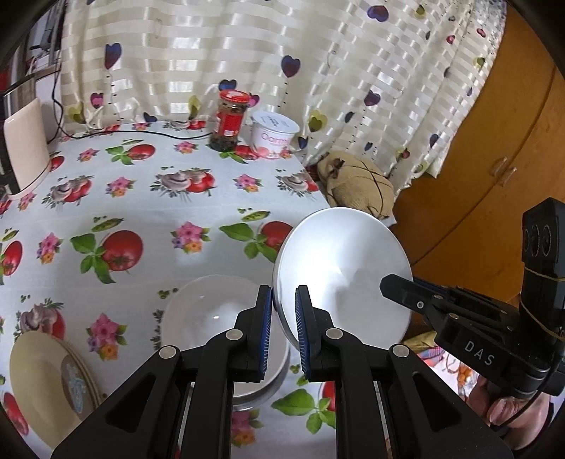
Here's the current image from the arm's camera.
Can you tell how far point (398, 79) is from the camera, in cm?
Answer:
The camera is 53.1 cm from point (398, 79).
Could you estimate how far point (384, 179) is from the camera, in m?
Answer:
Its depth is about 0.713 m.
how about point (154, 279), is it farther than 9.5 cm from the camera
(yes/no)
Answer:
yes
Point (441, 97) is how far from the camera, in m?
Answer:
Estimated at 0.516 m.
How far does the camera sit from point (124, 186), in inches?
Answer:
11.8 in.
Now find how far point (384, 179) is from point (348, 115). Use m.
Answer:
They're about 0.280 m apart.
